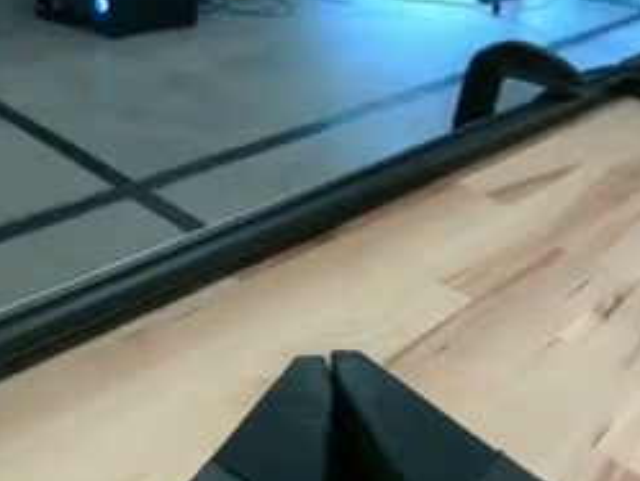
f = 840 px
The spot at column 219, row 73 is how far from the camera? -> 126 inches
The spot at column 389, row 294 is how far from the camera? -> 17 inches
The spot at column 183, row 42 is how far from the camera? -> 136 inches
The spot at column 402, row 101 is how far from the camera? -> 125 inches
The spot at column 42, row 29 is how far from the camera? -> 135 inches
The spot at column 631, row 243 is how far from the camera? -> 21 inches
